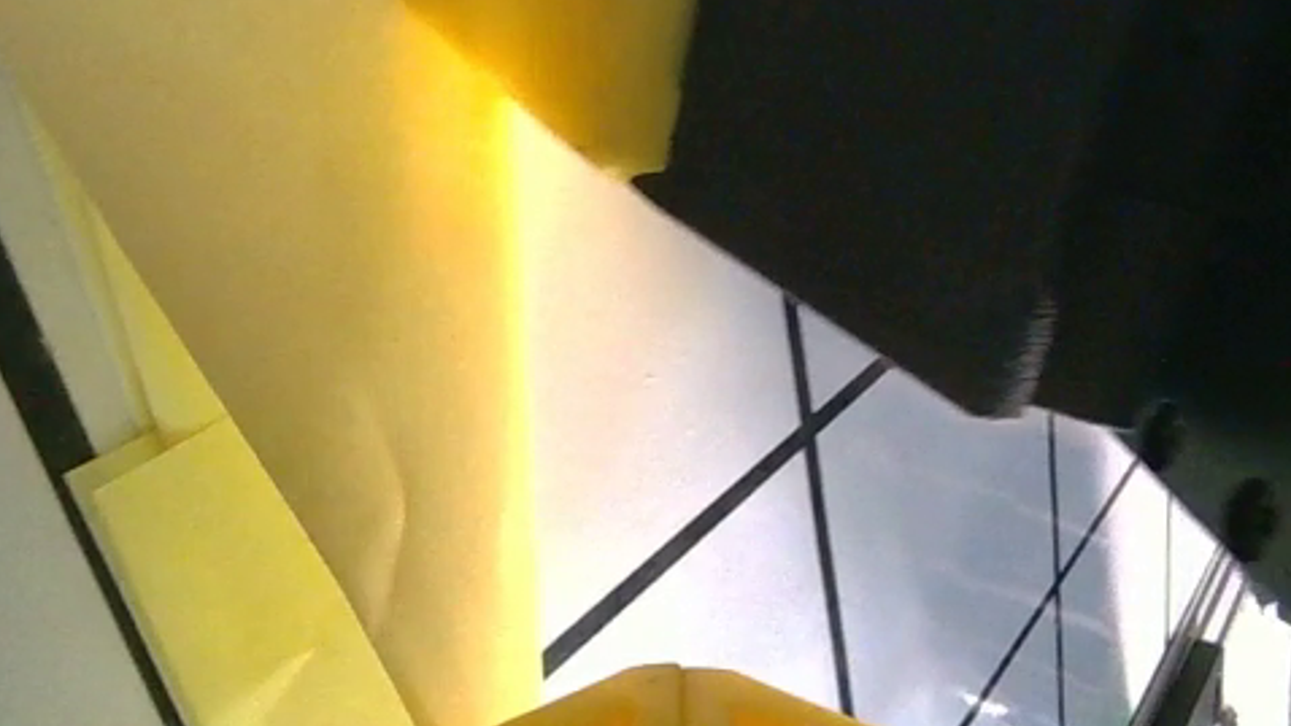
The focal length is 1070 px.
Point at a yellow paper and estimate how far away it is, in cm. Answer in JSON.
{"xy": [295, 713], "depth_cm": 10.4}
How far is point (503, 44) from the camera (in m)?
0.089
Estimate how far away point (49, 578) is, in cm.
8.5
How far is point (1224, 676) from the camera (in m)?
0.424
